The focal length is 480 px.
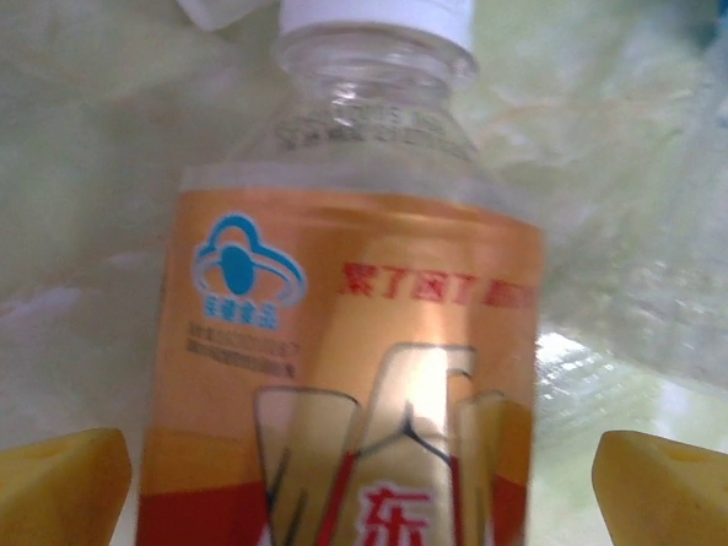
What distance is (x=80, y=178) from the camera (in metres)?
0.099

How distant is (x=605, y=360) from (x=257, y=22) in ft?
0.376

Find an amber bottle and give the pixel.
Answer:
(344, 350)

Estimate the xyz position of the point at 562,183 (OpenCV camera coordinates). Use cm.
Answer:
(4.7, -2.1, 11.6)

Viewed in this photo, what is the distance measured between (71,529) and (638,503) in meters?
0.092

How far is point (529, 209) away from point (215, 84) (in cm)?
7.6

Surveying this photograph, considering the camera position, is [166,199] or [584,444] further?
[584,444]

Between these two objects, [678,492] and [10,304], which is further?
[10,304]

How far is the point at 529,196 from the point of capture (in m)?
0.115

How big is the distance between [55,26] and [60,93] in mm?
13

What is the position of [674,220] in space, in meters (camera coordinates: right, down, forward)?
(0.078, -0.013, 0.121)

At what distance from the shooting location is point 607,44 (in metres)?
0.114

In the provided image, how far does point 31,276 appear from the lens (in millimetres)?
100

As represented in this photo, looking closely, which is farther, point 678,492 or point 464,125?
point 464,125

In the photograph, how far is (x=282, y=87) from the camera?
0.104 meters

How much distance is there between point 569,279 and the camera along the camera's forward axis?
0.389 feet

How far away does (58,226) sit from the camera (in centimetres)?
10.0

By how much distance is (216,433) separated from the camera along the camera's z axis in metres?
0.060
